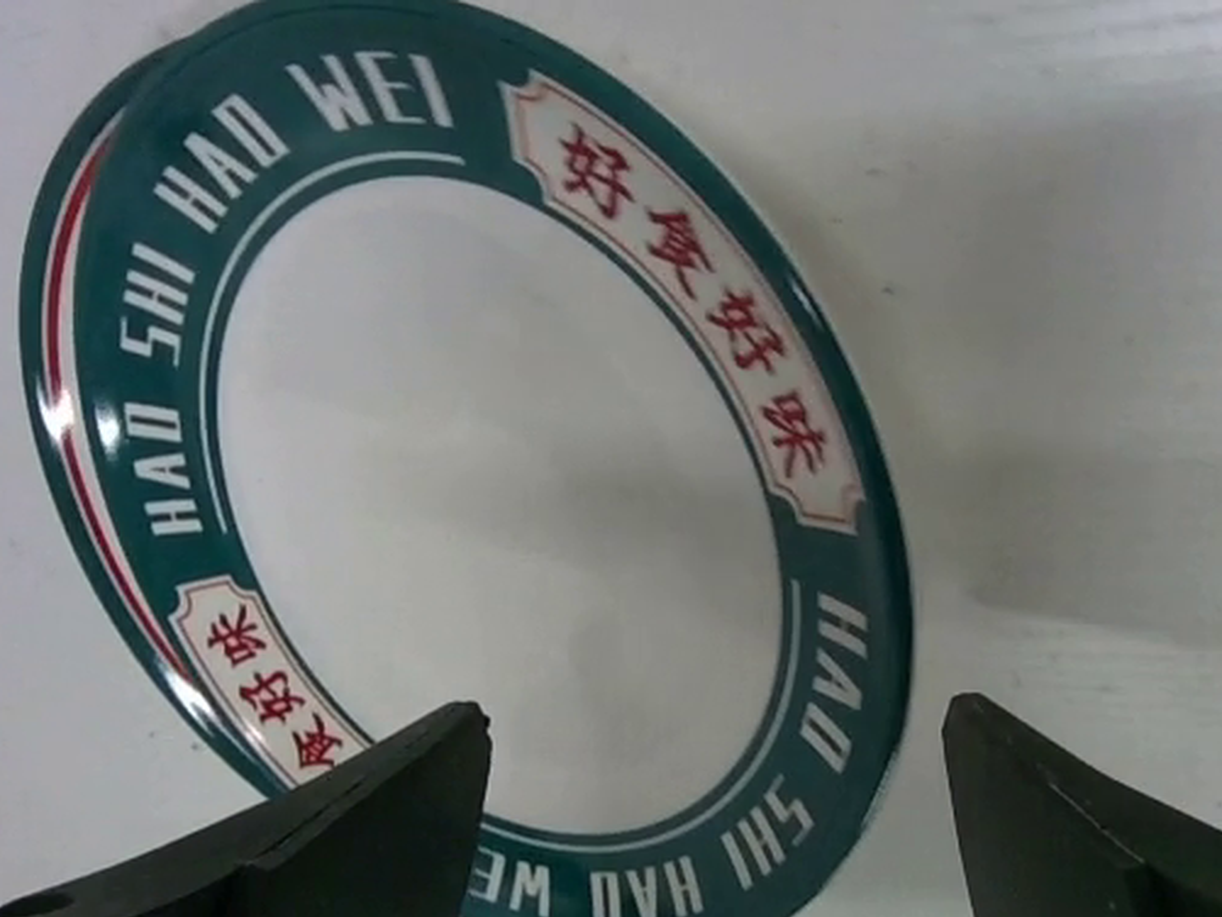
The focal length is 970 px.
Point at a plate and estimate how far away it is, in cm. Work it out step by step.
Position in the image: (437, 391)
Edge pixels: (154, 64), (811, 897)
Apparent size = √((811 − 154)² + (897 − 64)²) = 1061 px
Physical size ≈ 20.0 cm
Depth = focal length × physical size / apparent size = 970 × 20.0 / 1061 = 18.3 cm
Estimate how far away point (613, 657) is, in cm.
20.0
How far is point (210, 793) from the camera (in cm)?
28.3
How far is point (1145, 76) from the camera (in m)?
0.128
